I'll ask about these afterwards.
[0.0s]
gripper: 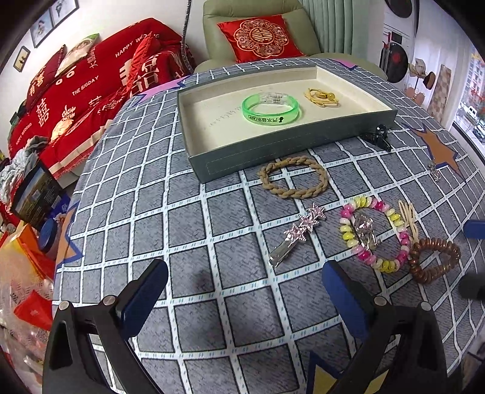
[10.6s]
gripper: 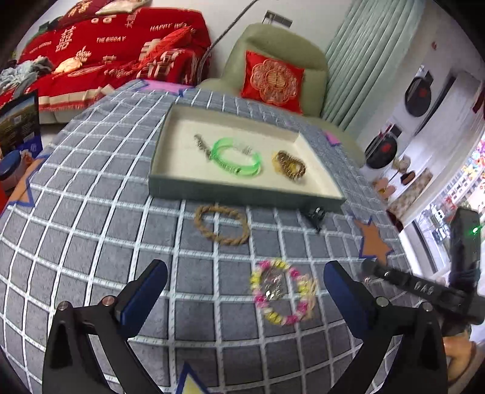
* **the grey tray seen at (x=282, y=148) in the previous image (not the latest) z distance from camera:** 17.1 centimetres
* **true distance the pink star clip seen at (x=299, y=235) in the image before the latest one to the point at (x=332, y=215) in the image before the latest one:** 3.8 centimetres
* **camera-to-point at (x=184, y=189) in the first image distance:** 17.3 centimetres
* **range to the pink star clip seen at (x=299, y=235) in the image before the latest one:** 12.7 centimetres
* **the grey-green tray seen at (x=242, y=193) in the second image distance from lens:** 21.1 centimetres
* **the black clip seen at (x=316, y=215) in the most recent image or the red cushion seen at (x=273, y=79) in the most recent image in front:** The black clip
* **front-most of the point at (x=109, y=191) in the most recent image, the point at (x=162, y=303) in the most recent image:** The point at (x=162, y=303) in the most recent image
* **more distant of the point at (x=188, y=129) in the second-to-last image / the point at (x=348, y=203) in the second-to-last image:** The point at (x=188, y=129) in the second-to-last image
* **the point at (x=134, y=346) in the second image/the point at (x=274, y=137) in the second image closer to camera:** The point at (x=134, y=346) in the second image
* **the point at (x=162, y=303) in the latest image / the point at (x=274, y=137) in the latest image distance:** 37.5 centimetres
